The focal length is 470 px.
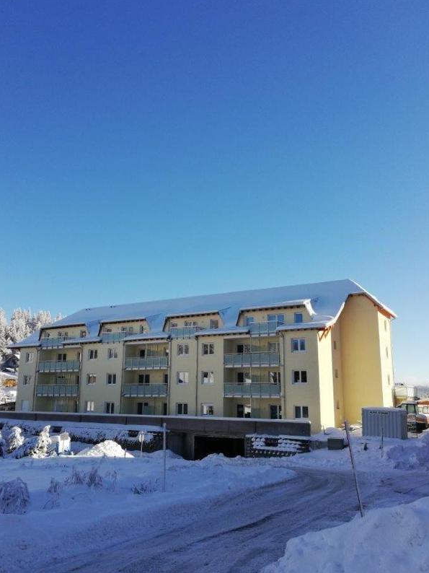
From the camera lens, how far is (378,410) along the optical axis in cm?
3200

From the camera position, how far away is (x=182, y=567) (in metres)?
8.26

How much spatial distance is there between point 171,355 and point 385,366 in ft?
65.6

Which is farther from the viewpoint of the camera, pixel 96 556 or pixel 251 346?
pixel 251 346

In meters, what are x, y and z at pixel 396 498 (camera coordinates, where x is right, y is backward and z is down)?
(5.96, -15.31, 6.93)

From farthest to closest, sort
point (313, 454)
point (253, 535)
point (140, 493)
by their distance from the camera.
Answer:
1. point (313, 454)
2. point (140, 493)
3. point (253, 535)

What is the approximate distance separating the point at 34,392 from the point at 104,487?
4127 cm

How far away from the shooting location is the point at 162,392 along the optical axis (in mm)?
43753

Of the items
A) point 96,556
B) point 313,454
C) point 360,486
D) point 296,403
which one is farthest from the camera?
point 296,403

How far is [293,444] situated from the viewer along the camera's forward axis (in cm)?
3248

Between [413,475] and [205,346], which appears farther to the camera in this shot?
[205,346]

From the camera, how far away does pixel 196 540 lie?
10.1m

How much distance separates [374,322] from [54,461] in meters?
31.0

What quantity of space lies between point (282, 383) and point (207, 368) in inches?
291

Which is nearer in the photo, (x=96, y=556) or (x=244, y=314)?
(x=96, y=556)

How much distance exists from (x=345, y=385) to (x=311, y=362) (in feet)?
27.4

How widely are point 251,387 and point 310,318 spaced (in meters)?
7.51

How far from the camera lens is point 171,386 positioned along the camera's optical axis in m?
43.4

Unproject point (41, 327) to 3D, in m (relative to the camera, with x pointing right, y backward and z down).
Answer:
(-20.14, -54.37, 4.78)

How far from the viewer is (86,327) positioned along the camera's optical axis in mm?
51535

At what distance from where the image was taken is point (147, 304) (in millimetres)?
55284

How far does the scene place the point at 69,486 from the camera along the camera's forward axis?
1370cm

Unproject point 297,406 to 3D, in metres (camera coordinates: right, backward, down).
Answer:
(6.53, -36.97, 9.49)
